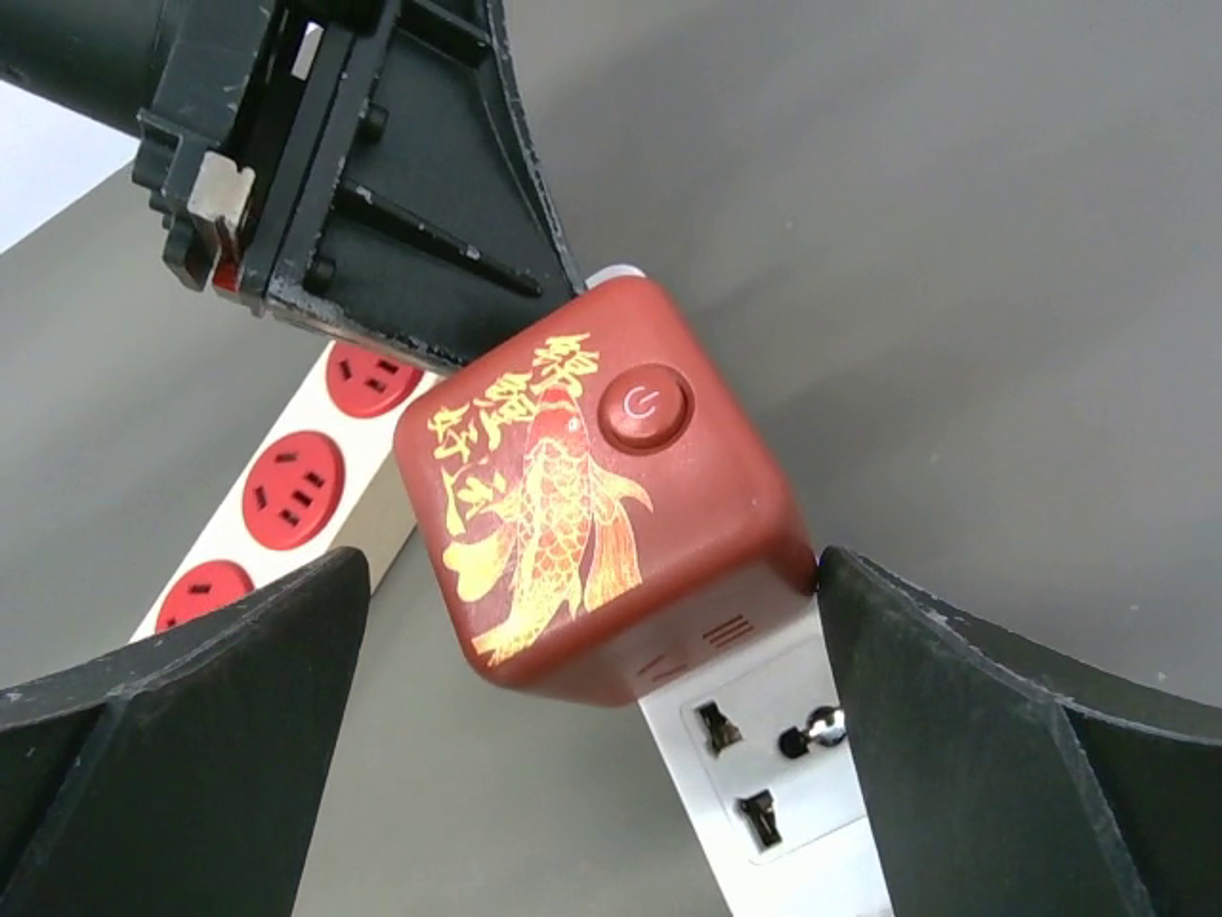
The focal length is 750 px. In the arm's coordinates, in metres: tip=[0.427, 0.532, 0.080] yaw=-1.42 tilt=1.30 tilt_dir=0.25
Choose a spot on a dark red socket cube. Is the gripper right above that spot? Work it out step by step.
Dark red socket cube: at (608, 514)
Where the gripper would land: (592, 566)
Error right in the image ≈ 0.015 m
Error up in the image ≈ -0.003 m
Image right, in the arm's axes = (cos(yaw), sin(yaw)) = (cos(-1.42), sin(-1.42)) = (0.150, -0.989)
Image up, in the arm's axes = (-sin(yaw), cos(yaw)) = (0.989, 0.150)
Move = error right × image right + error up × image up = 0.015 × (0.150, -0.989) + (-0.003) × (0.989, 0.150) = (-0.001, -0.015) m
New position = tip + move = (0.427, 0.532) + (-0.001, -0.015) = (0.426, 0.517) m
Length of the move = √((-0.001)² + (-0.015)²) = 0.015 m
Lined up (within 0.02 m)? 0.015 < 0.02, so yes
